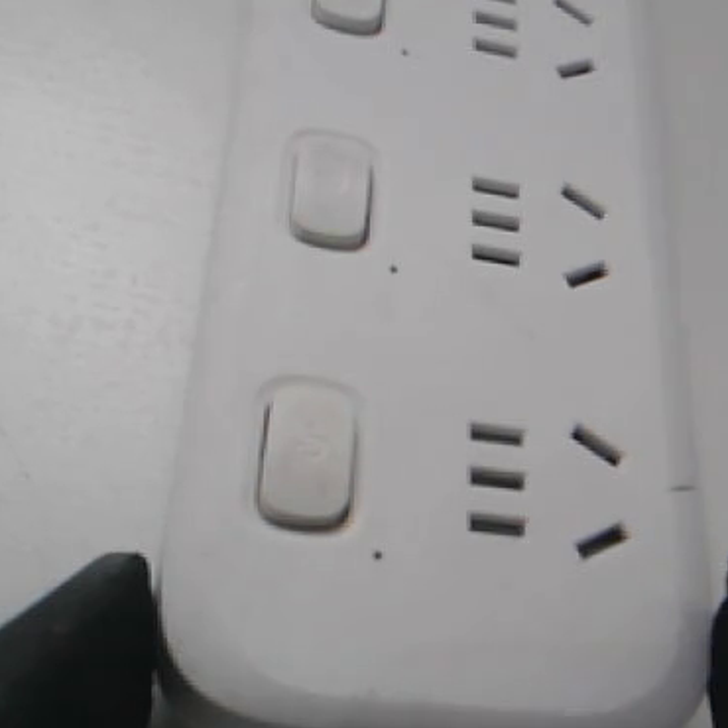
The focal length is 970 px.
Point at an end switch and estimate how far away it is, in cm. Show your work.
Location: (307, 455)
Edge pixels: (300, 529), (315, 382)
Apparent size = √((315 - 300)² + (529 - 382)²) = 148 px
Actual size ≈ 2.0 cm
Distance = focal length · actual size / apparent size = 970 · 2.0 / 148 = 13.1 cm
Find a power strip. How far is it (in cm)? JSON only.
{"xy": [435, 628], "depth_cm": 11.6}
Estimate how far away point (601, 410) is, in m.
0.134
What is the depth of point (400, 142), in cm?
14.8
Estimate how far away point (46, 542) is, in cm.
14.0
